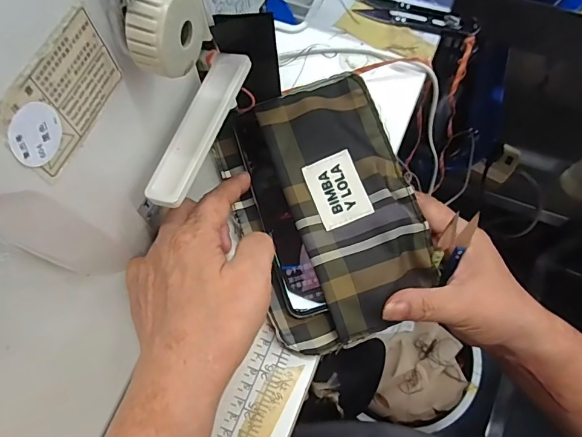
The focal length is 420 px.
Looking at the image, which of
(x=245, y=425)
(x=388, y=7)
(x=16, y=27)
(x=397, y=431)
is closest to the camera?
(x=16, y=27)

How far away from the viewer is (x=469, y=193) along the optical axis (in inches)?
32.94

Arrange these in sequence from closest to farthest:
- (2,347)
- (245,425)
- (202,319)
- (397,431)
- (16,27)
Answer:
1. (16,27)
2. (202,319)
3. (245,425)
4. (2,347)
5. (397,431)

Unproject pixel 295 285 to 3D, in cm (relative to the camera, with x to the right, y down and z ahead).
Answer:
(0.3, 4.5, 27.5)

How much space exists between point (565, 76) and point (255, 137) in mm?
865

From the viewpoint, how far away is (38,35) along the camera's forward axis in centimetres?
16.5

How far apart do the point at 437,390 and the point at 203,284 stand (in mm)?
648

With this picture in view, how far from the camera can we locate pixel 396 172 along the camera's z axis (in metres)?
0.299

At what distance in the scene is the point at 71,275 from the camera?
0.291m

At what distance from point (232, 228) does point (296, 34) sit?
0.593 ft

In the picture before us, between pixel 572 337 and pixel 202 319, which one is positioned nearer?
pixel 202 319

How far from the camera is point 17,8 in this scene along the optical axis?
0.156 metres

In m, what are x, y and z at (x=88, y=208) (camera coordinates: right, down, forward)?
(-0.105, -0.004, 0.222)

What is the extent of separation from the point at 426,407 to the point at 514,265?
406mm

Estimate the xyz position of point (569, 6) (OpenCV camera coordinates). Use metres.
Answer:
(0.236, -0.177, 0.377)

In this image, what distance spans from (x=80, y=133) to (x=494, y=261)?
262 mm

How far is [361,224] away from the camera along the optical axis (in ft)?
0.924

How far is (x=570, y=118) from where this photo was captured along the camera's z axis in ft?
3.086

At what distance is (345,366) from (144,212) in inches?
11.67

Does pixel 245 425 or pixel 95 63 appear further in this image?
pixel 245 425

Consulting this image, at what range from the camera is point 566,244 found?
914 millimetres

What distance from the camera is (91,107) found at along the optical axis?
0.201 m
